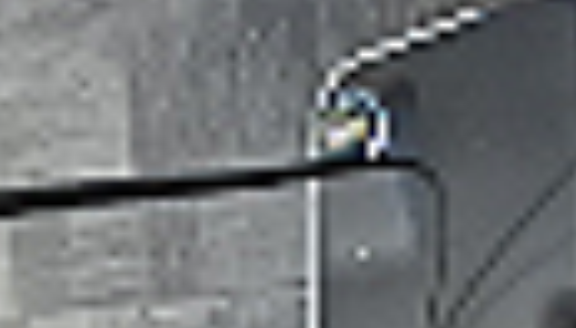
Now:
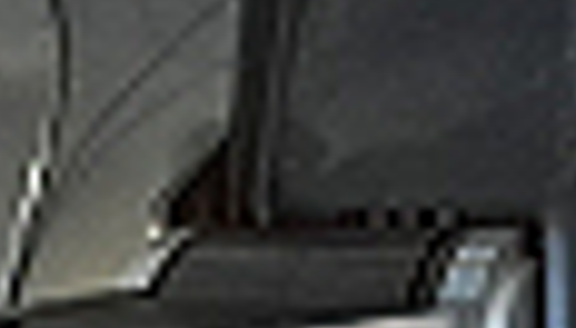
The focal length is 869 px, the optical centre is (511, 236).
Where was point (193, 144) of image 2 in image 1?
[561, 313]
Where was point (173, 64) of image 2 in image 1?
[530, 236]
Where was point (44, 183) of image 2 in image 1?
out of view
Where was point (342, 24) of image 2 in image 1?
out of view
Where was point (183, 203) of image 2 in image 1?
out of view
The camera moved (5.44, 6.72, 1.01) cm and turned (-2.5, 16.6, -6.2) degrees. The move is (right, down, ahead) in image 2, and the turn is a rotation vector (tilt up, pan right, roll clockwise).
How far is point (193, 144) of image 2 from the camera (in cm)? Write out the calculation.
Same point in image 1: (561, 313)
Lens distortion: small
Corrected for the turn = (561, 313) rotated by (2.5, -16.6, 6.2) degrees = (299, 267)
Parallax in y = 267 - 144 = 123 px
Pixels from centre = 267 - 236 = 31 px
Depth = (focal length · move down - pixels from centre · move ahead) / parallax = (869 · 6.72 - 31 · 1.01) / 123 = (5839.68 - 31.31) / 123 = 5808.37 / 123 = 47.2 cm
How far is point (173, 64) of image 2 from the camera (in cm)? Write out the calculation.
Same point in image 1: (530, 236)
Lens distortion: small
Corrected for the turn = (530, 236) rotated by (2.5, -16.6, 6.2) degrees = (275, 185)
Parallax in y = 185 - 64 = 121 px
Pixels from centre = 185 - 236 = -51 px
Depth = (focal length · move down - pixels from centre · move ahead) / parallax = (869 · 6.72 - (-51) · 1.01) / 121 = (5839.68 - (-51.51)) / 121 = 5891.19 / 121 = 48.7 cm
